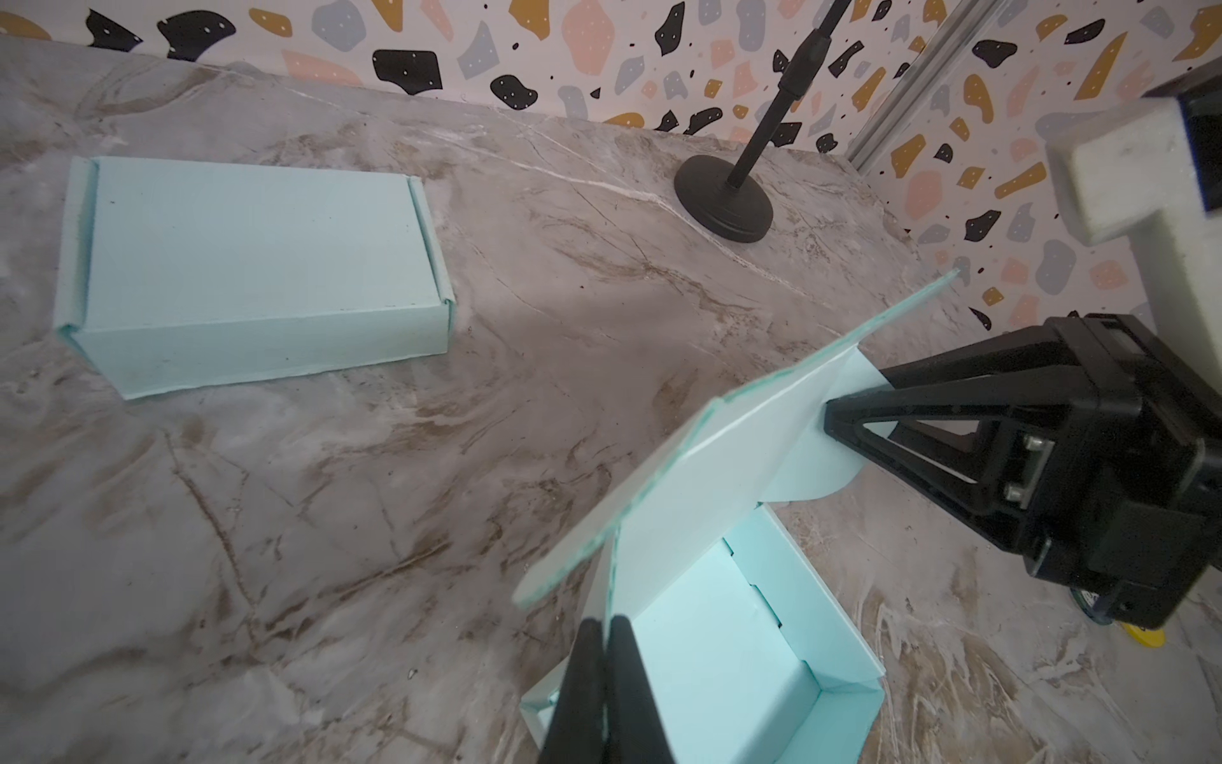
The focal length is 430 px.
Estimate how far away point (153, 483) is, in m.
0.192
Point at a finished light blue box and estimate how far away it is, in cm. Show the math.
Position in the image: (235, 272)
Endpoints: (250, 381), (263, 166)
Size in the image = √((263 - 250)² + (381 - 166)²) = 215 px
Physical size ≈ 11.4 cm
Distance from the camera = focal length × physical size / size in the image = 430 × 11.4 / 215 = 22.8 cm
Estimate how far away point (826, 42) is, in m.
0.352
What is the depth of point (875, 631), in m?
0.279
